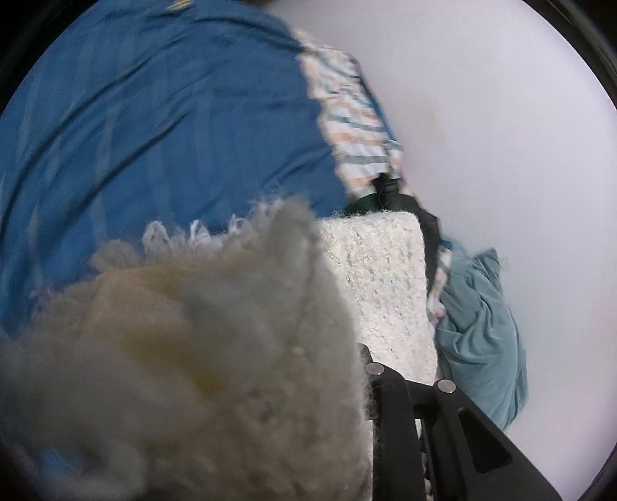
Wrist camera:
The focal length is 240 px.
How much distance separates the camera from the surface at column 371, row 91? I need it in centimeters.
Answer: Approximately 91.6 cm.
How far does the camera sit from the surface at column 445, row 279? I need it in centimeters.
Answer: The surface at column 445, row 279 sits about 82.6 cm away.
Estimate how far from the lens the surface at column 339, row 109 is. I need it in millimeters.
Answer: About 565 mm.
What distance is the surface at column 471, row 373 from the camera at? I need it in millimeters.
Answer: The surface at column 471, row 373 sits about 597 mm away.
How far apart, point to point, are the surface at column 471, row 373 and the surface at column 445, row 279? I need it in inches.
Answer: Just about 15.3 in.
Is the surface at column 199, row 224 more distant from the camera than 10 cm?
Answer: Yes.
